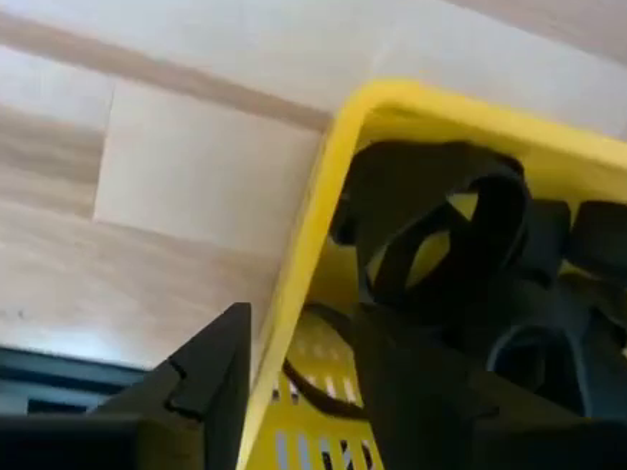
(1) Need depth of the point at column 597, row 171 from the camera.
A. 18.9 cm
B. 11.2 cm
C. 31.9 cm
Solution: B
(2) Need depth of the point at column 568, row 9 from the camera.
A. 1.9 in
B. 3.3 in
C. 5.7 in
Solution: C
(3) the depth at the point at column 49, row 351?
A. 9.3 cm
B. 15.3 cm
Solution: B
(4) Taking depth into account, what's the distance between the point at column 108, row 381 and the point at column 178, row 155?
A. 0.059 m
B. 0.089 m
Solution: B
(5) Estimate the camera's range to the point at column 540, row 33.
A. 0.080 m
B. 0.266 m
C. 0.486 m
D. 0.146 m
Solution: D
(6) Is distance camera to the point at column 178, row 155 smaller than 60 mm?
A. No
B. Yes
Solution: A
